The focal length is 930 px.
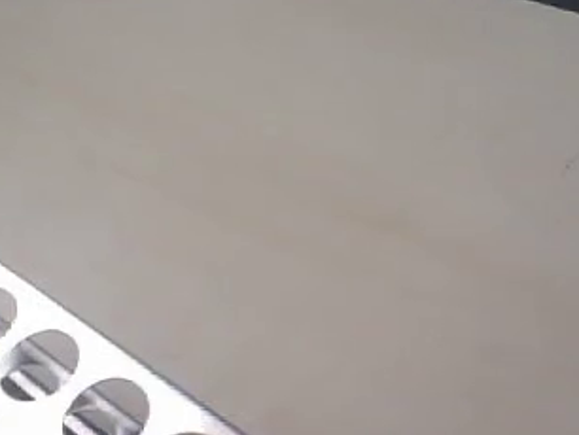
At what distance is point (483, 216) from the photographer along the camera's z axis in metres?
0.368

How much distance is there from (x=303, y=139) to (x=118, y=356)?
213 mm

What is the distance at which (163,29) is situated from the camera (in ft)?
1.656

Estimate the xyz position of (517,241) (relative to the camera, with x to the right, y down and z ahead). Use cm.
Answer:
(8.6, 0.9, 35.6)

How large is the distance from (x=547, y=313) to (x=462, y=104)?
0.414 feet

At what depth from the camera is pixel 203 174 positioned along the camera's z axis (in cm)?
41.0

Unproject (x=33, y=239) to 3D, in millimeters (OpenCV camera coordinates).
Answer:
(-109, 9, 393)

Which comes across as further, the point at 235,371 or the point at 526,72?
the point at 526,72

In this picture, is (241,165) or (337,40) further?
(337,40)

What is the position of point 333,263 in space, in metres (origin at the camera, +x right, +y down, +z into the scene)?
(0.017, 0.018, 0.359)

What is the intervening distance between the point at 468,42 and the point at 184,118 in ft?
0.463

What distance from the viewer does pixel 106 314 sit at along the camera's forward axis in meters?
0.355

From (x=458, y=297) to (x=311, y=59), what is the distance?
17.3 centimetres

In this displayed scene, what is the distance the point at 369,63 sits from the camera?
17.96 inches

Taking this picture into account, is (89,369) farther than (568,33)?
No

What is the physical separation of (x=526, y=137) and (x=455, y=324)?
0.108 m

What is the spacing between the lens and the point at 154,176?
1.357 feet

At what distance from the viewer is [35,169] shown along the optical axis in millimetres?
429

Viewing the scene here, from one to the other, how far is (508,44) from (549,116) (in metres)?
0.059

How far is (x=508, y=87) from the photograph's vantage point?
427 millimetres

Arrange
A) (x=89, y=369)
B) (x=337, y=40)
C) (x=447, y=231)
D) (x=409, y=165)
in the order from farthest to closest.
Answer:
1. (x=337, y=40)
2. (x=409, y=165)
3. (x=447, y=231)
4. (x=89, y=369)

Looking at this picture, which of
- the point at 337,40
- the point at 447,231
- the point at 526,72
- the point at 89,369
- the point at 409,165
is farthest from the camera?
the point at 337,40

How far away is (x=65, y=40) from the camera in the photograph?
511mm
